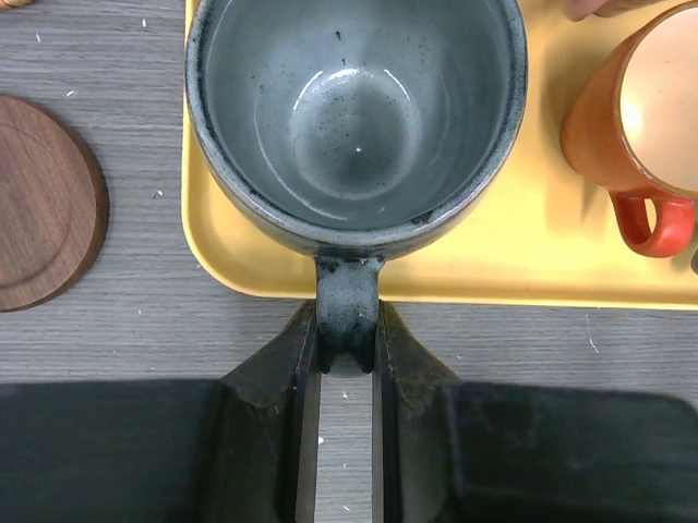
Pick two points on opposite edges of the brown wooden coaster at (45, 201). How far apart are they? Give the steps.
Actual size ≈ 7.4 cm
Edge pixels: (54, 117), (54, 296)
Apparent size = 296 - 117 = 179 px
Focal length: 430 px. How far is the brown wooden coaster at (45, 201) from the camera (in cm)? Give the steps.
Depth = focal length * actual size / apparent size = 430 * 7.4 / 179 = 17.8 cm
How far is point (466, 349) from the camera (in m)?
0.201
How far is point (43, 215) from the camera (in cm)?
17.5
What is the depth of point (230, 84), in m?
0.110
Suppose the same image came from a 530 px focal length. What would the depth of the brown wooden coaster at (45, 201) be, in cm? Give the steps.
Depth = focal length * actual size / apparent size = 530 * 7.4 / 179 = 21.9 cm
